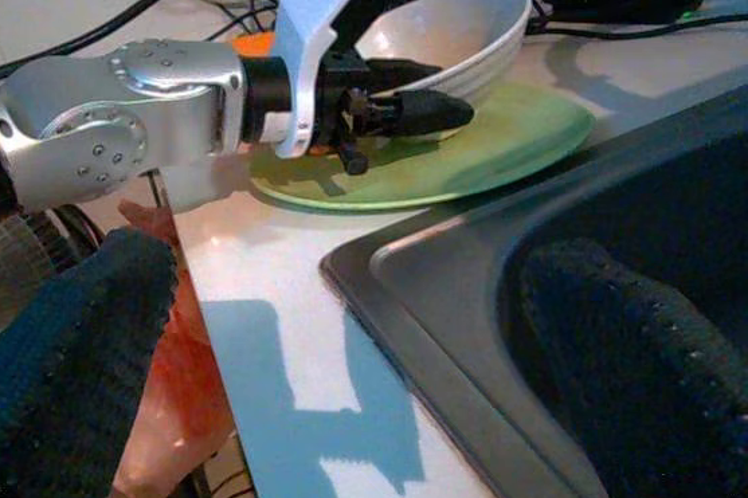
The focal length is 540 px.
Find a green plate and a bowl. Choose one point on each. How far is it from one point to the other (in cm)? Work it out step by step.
Green plate: at (525, 126), depth ≈ 37.9 cm
Bowl: at (462, 30), depth ≈ 40.5 cm
Difference in the image plane ≈ 8.6 cm
Depth difference = 40.5 - 37.9 = 2.6 cm
Total distance = √(difference in the image plane² + depth difference²) = √(8.6² + 2.6²) = 9.0 cm
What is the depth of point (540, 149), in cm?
34.1
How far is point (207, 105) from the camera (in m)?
0.27
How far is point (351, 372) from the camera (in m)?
0.23
